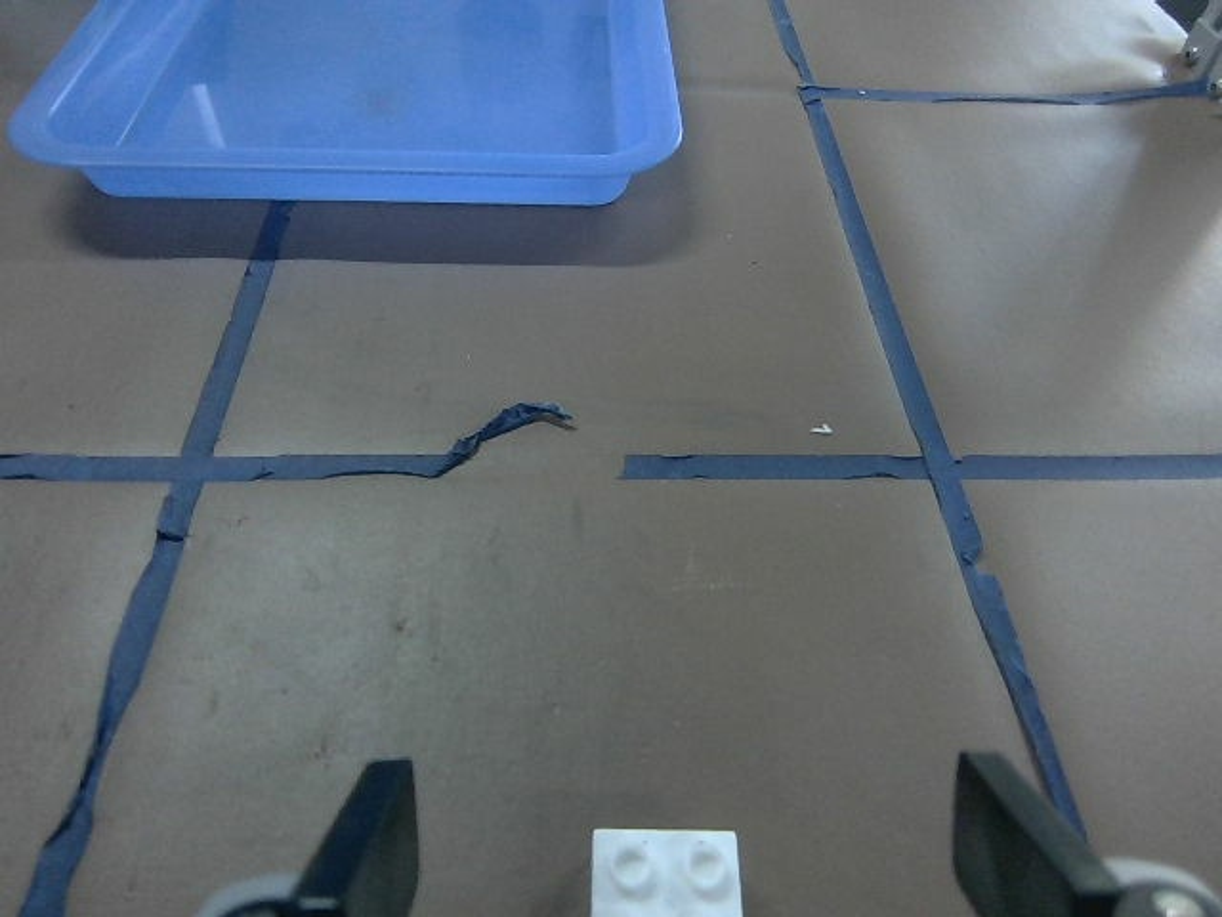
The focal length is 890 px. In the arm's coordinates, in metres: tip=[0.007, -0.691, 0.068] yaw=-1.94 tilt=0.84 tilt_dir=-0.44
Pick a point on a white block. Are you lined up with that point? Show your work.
White block: pixel (646, 874)
Going straight down, the gripper lands at: (660, 852)
Offset right in the picture ≈ -0.003 m
Offset up in the picture ≈ -0.004 m
Picture right, in the arm's axes = (cos(yaw), sin(yaw)) = (cos(-1.94), sin(-1.94)) = (-0.361, -0.933)
Picture up, in the arm's axes = (-sin(yaw), cos(yaw)) = (0.933, -0.361)
Move = offset right * picture right + offset up * picture up = -0.003 * (-0.361, -0.933) + (-0.004) * (0.933, -0.361) = (-0.003, 0.004) m
Target = tip + move = (0.007, -0.691) + (-0.003, 0.004) = (0.004, -0.687) m
Distance to move = sqrt((-0.003)^2 + 0.004^2) = 0.005 m
Lined up (within 0.02 m)? 0.005 < 0.02, so yes
